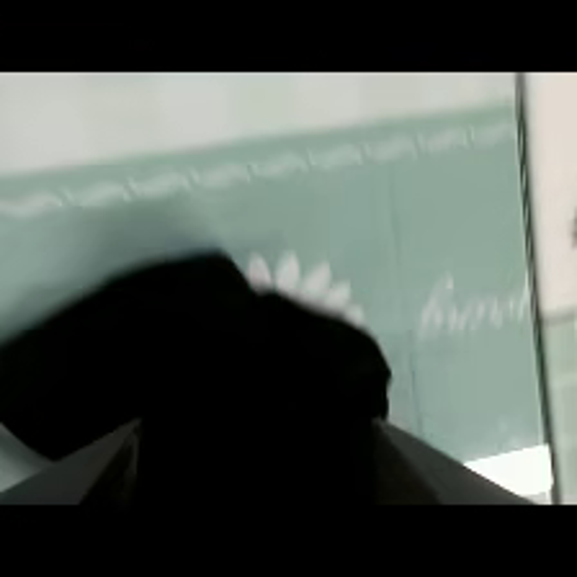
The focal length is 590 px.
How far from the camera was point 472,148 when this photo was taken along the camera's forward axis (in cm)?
38.3

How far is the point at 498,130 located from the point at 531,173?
0.126ft

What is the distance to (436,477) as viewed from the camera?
14.7 centimetres

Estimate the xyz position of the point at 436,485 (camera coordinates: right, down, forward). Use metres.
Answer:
(0.045, 0.040, 0.144)

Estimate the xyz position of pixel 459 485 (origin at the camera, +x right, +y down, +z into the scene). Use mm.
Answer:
(50, 39, 141)

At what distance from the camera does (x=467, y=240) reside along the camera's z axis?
1.288ft

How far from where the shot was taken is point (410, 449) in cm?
16.6

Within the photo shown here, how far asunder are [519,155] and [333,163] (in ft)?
0.42

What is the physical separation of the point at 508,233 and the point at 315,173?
0.463 ft

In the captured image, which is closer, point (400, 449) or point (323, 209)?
point (400, 449)

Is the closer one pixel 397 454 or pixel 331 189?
pixel 397 454

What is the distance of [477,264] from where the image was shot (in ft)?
1.30

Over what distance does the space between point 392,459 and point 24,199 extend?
0.857 feet

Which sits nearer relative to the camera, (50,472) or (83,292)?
(50,472)

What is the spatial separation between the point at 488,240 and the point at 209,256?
0.616 feet

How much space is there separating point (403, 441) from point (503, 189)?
279mm

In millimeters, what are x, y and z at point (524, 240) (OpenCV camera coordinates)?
(186, -54, 402)

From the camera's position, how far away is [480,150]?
384 millimetres

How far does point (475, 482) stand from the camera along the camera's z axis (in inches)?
5.60

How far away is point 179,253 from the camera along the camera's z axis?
358 mm

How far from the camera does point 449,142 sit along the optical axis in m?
0.38
